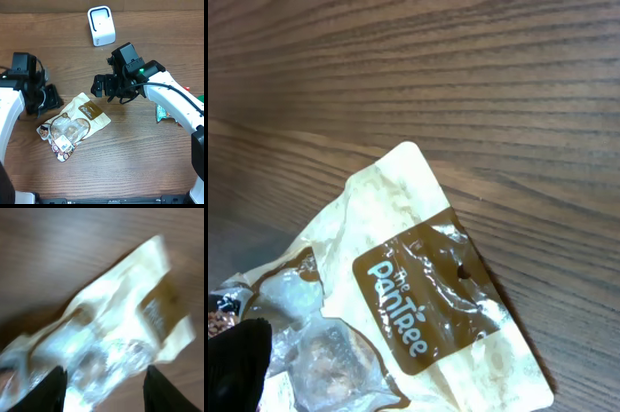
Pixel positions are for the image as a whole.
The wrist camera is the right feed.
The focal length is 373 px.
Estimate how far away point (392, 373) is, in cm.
21.4
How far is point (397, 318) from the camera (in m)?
0.210
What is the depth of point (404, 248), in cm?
20.8
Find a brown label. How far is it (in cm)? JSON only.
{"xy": [420, 304], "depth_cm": 20.5}
